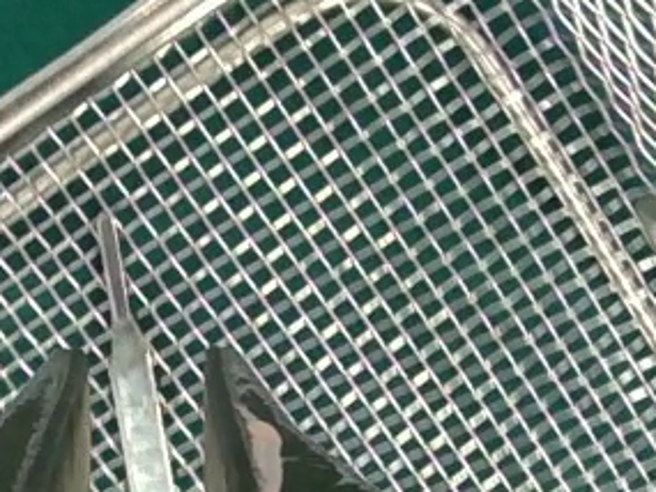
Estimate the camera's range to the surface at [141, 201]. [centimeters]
20.3 centimeters from the camera.
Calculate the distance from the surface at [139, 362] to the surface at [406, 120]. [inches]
They're about 2.9 inches apart.
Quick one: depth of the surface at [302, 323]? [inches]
8.4 inches.
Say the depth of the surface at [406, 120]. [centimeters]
The depth is 20.4 centimeters.
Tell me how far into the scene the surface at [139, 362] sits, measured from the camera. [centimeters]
About 20.8 centimeters.
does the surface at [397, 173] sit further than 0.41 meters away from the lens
No
